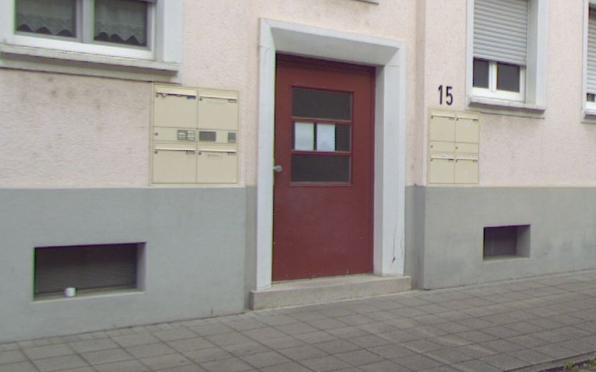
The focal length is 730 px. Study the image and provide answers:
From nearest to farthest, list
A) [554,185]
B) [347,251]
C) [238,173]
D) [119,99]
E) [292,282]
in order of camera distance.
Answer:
[119,99], [238,173], [292,282], [347,251], [554,185]

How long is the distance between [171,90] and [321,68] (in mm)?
1701

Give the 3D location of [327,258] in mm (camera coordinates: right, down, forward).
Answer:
(307, 700, 7431)

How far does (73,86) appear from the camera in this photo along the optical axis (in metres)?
5.88

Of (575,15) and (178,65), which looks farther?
(575,15)

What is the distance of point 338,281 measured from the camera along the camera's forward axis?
286 inches

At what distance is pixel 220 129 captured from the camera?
6.45 metres

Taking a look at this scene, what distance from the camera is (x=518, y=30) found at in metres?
8.60

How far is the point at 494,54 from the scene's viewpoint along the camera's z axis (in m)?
8.38

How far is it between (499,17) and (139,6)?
4.24 metres

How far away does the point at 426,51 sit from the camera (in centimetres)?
767

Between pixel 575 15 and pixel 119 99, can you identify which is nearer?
pixel 119 99

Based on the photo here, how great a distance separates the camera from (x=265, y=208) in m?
6.81

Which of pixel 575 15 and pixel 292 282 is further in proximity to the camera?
pixel 575 15

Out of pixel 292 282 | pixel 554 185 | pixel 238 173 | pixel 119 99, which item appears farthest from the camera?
pixel 554 185

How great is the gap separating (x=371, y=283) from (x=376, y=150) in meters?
1.34

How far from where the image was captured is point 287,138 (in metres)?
7.18

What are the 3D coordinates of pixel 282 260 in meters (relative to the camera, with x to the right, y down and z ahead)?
(-0.14, 0.69, 7.17)

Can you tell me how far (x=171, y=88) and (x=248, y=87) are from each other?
0.77 metres

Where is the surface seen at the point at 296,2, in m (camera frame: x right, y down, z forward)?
(-0.01, -1.67, 6.97)

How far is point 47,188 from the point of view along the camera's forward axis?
226 inches

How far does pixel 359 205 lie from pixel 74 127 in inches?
117

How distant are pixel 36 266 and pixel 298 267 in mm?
2392
